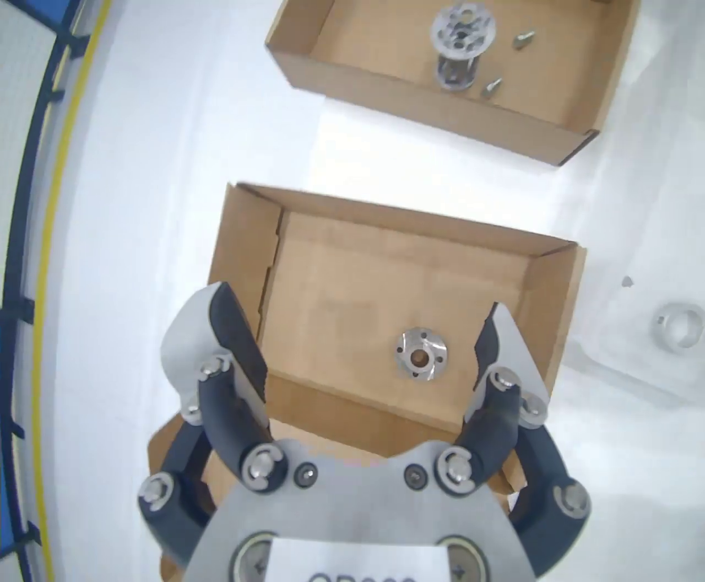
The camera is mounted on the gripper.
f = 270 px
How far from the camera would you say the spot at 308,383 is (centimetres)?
The camera is 30.5 centimetres from the spot at 308,383.
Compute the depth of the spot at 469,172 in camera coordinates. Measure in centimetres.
It's about 27.0 centimetres away.
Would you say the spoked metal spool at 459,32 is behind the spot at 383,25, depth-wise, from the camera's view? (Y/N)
N
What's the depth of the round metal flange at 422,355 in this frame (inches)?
11.0 inches.
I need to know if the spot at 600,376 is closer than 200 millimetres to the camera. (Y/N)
N
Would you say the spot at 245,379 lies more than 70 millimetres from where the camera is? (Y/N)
Y
